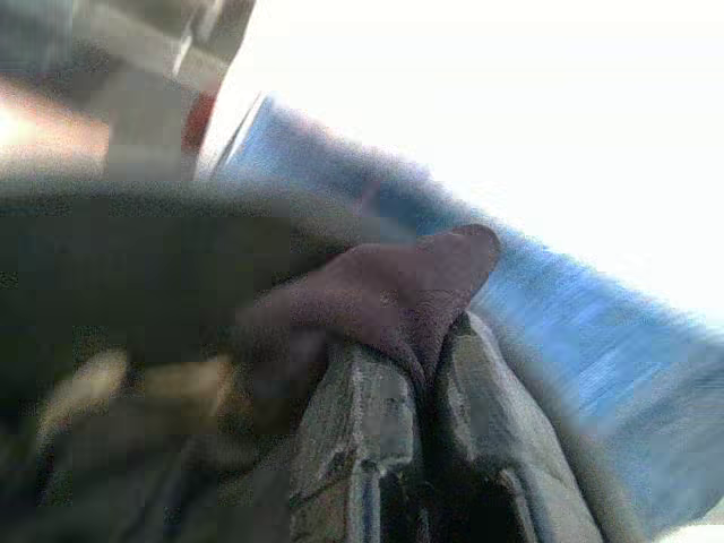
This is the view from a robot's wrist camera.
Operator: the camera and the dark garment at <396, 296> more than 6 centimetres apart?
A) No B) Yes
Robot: B) Yes
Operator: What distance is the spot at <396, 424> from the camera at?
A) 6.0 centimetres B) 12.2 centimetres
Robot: A) 6.0 centimetres
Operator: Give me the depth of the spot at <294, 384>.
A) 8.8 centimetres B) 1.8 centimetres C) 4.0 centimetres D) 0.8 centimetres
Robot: A) 8.8 centimetres
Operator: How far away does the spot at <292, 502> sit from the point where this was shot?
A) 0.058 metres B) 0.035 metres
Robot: A) 0.058 metres
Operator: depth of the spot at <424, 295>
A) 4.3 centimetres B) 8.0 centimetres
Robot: B) 8.0 centimetres
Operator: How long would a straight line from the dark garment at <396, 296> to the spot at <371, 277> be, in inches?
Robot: 0.3 inches.
